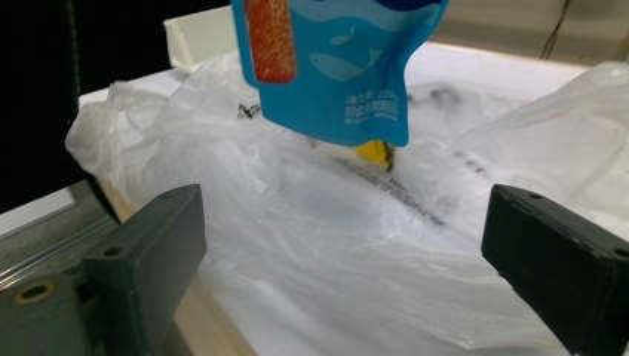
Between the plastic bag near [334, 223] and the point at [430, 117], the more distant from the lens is the point at [430, 117].
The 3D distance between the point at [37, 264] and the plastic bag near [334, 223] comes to 57.3 inches.
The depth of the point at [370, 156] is 10.8 inches.
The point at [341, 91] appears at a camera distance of 6.7 inches.
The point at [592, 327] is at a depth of 2.4 inches.
